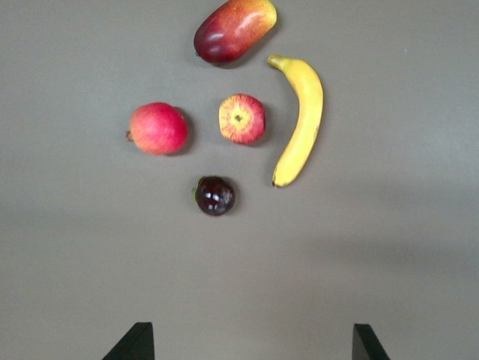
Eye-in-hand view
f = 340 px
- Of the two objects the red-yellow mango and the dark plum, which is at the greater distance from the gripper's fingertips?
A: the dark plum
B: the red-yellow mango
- B
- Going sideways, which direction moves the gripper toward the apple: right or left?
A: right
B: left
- B
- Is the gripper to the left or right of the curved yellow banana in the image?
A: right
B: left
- B
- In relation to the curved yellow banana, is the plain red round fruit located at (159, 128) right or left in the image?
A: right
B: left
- B
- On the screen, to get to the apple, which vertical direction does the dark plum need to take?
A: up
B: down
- A
